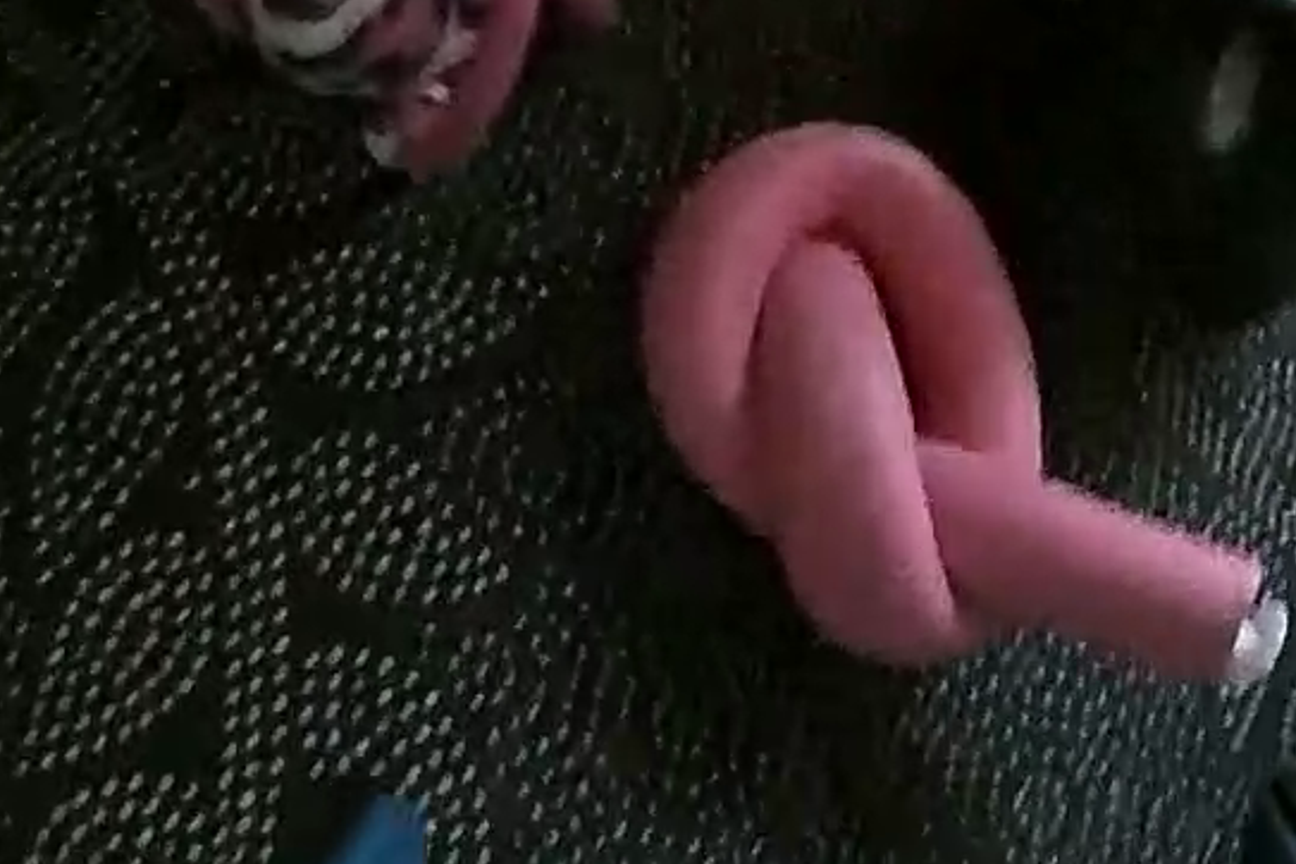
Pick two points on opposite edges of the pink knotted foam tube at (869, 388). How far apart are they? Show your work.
True size: about 6.6 cm
Endpoints: (702, 177), (1071, 643)
Size in the image = sqrt((1071 - 702)^2 + (643 - 177)^2) = 594 px
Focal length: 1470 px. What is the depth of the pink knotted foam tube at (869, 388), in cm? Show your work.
Depth = focal length * true size / size in the image = 1470 * 6.6 / 594 = 16.3 cm
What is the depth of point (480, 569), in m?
0.16
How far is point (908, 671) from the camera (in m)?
0.17
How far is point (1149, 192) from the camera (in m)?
0.17
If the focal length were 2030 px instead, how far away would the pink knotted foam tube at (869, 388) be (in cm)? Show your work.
Depth = focal length * true size / size in the image = 2030 * 6.6 / 594 = 22.6 cm
